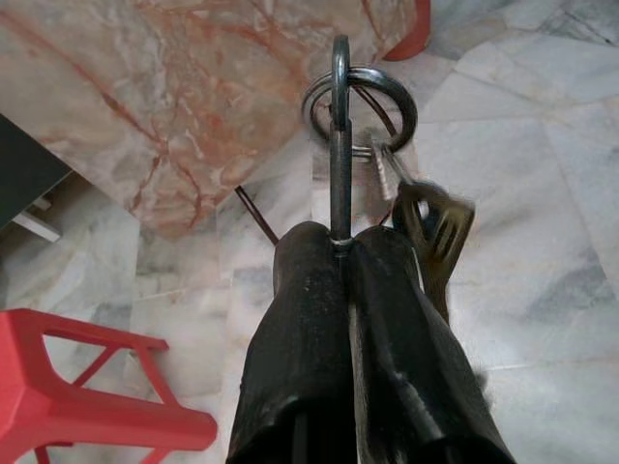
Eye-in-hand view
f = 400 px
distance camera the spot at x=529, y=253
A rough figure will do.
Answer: 84 centimeters
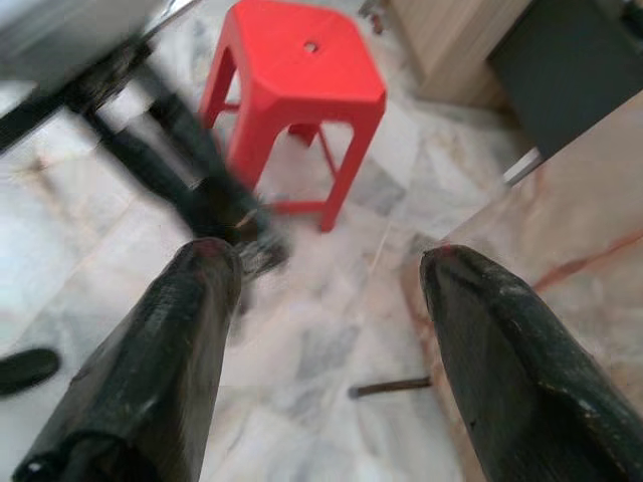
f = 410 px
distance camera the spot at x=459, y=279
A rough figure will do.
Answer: 8 centimeters
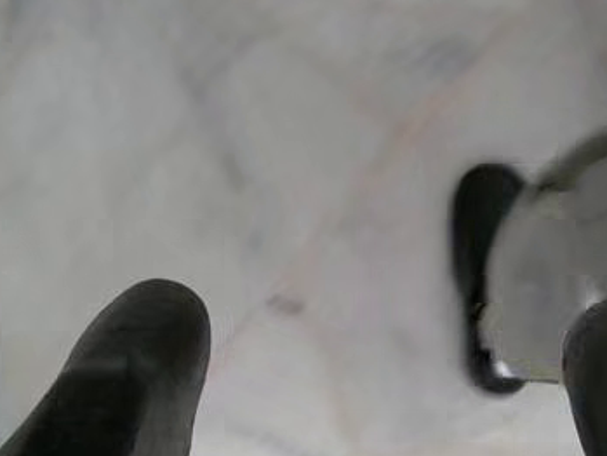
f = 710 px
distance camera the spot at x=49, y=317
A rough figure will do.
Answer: 67 centimeters
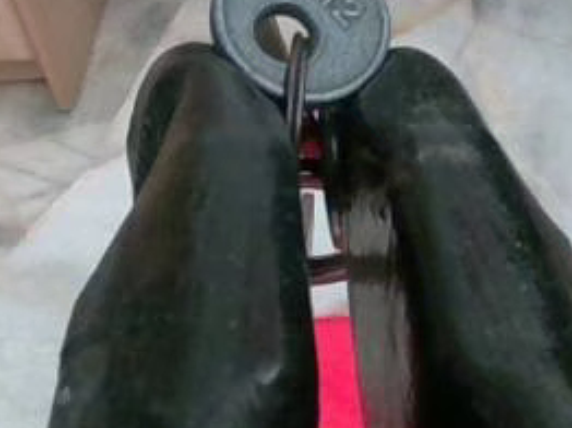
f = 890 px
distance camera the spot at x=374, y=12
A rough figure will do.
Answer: 9 centimeters
